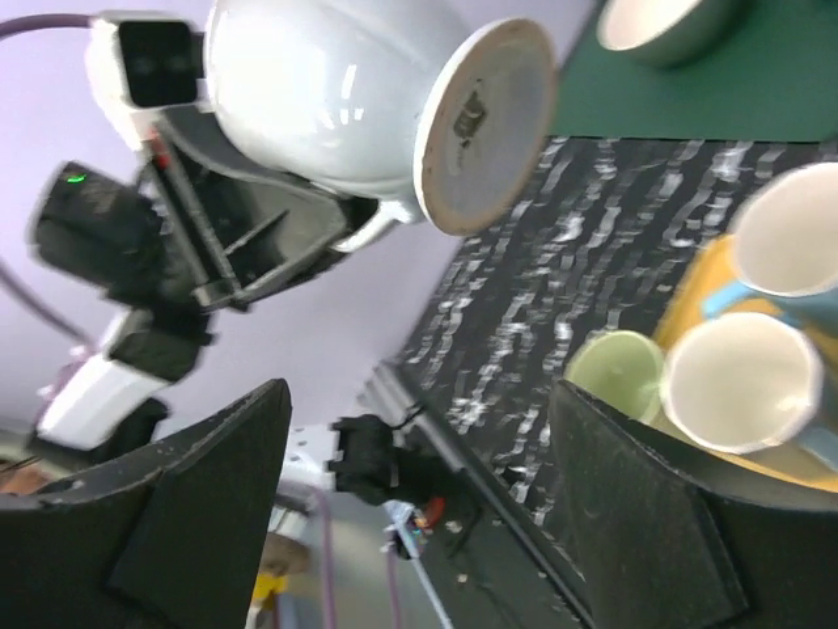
Quick one: is the mug near 746,385 right or left of the gripper in the frame?
Options: left | right
=> right
Which way do you shift the gripper sideways to narrow the gap between it and the yellow tray near 790,464?
Options: left | right
=> right
With a forward move of 1 in, do the fingertips end up short of where they'd be level with the mug near 746,385?
Options: No | Yes
=> Yes
